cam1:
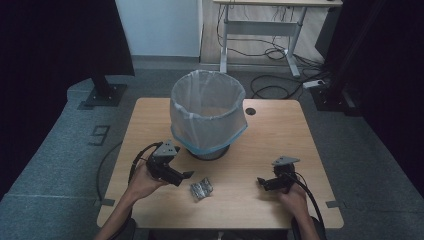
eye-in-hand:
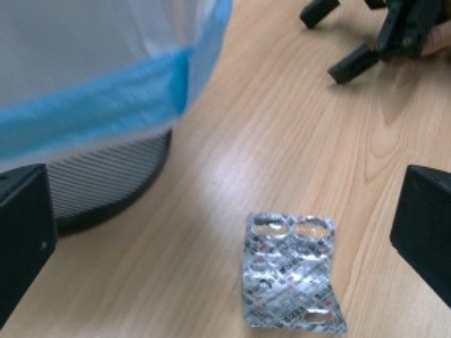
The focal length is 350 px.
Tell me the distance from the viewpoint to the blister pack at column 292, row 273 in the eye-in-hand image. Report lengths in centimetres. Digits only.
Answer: 22.6
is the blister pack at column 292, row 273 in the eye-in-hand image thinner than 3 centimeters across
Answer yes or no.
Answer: No.
